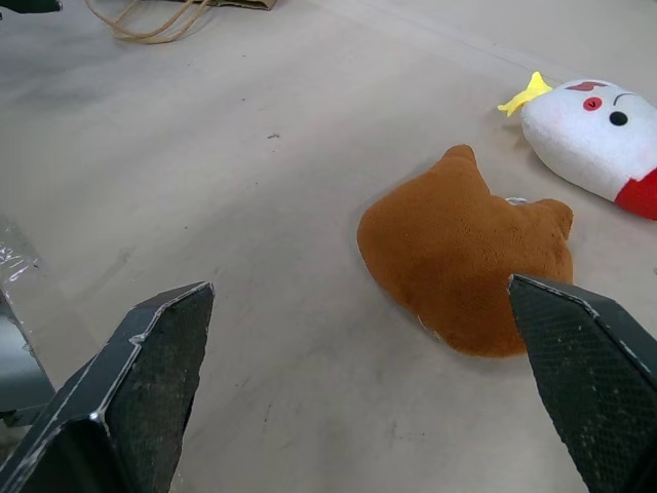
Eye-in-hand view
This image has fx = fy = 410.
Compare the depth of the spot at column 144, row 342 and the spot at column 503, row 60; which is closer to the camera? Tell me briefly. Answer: It's the spot at column 144, row 342.
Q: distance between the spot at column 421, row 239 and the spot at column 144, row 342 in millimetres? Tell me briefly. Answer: 133 mm
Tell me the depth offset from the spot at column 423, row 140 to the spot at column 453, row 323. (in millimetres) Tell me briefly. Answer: I'd say -90 mm.
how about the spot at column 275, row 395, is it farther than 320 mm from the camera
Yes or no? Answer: no
